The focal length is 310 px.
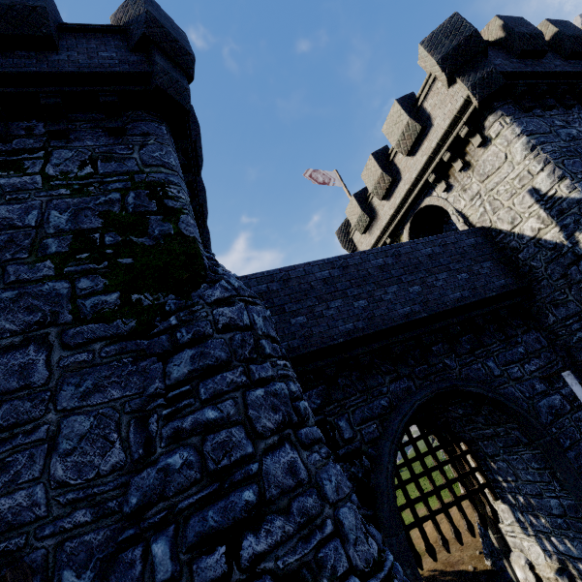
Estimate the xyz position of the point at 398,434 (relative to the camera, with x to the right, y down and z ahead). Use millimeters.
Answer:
(2558, 3408, 7294)

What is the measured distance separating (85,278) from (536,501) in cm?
1250

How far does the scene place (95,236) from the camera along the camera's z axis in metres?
5.09

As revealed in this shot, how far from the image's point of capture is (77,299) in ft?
14.9

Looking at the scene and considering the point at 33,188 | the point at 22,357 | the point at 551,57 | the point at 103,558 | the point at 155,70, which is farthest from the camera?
the point at 551,57

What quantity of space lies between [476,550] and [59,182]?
67.2 ft

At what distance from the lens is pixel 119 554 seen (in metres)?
3.26

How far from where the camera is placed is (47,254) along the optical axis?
4809mm

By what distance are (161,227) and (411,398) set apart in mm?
7007

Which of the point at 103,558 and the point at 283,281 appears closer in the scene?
the point at 103,558

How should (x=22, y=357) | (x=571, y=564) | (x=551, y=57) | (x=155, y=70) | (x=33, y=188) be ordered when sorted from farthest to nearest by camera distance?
1. (x=551, y=57)
2. (x=571, y=564)
3. (x=155, y=70)
4. (x=33, y=188)
5. (x=22, y=357)

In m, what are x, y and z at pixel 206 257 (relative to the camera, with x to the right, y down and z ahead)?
(-1.60, -0.64, 5.92)

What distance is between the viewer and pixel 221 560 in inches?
119

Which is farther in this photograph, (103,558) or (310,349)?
(310,349)

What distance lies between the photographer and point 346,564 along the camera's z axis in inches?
129

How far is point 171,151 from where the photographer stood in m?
6.55

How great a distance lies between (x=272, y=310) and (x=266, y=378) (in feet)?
12.4

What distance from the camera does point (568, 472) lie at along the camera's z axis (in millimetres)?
7563

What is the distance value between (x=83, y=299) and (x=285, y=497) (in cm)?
384

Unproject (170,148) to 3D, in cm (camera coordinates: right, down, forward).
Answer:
(-252, -299, 658)

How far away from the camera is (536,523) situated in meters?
8.87

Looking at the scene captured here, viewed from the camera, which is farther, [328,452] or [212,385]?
[328,452]

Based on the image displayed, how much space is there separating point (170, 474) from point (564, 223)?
1132cm
